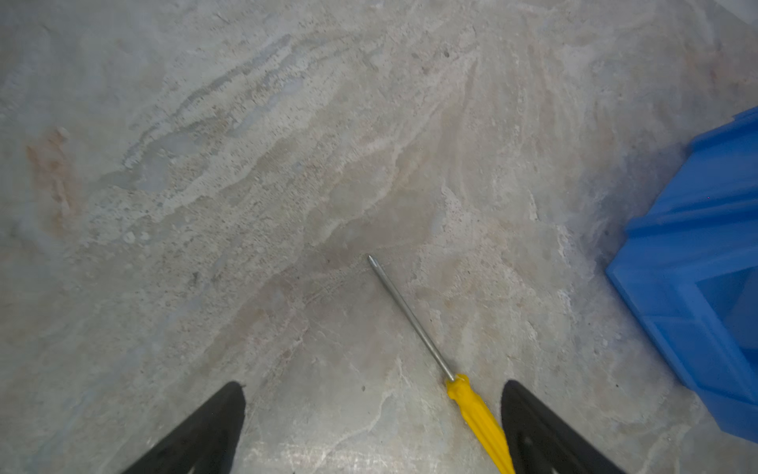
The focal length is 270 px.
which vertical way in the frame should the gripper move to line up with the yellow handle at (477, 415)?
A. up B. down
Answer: B
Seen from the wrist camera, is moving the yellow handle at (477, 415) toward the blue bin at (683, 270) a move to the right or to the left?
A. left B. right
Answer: B
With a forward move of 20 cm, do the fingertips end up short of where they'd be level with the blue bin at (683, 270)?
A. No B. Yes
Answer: A
